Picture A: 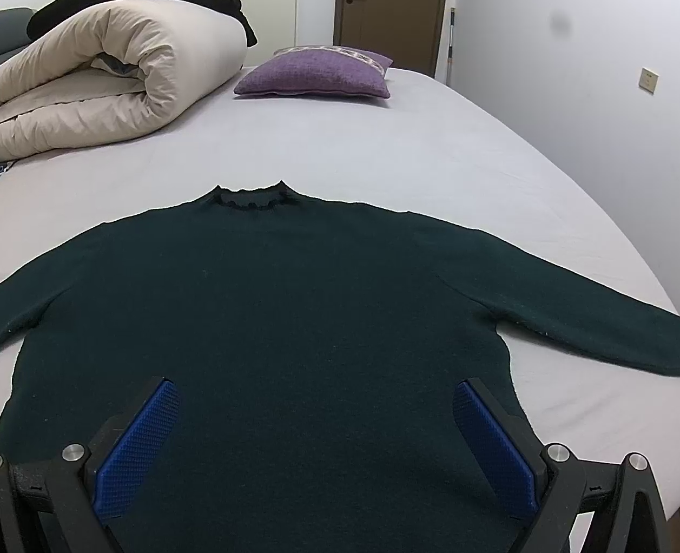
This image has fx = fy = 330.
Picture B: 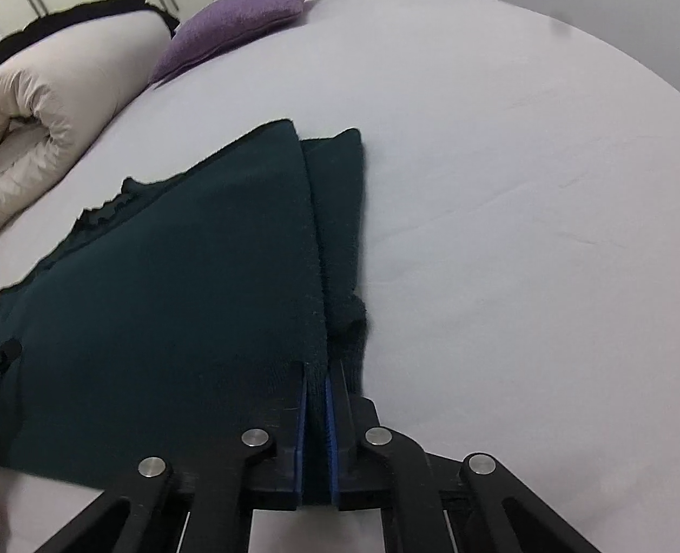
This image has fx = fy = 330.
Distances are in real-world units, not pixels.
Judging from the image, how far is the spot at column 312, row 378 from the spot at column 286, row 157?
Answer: 14.3 cm.
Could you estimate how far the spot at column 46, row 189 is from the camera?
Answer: 50.6 cm.
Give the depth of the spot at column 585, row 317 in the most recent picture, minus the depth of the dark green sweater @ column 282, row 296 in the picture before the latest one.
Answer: -21.0 cm.
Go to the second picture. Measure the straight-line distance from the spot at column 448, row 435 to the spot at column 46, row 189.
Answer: 83.0 cm.
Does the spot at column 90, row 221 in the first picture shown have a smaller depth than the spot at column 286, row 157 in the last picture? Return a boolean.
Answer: False
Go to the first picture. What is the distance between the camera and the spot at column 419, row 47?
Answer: 245.1 cm.
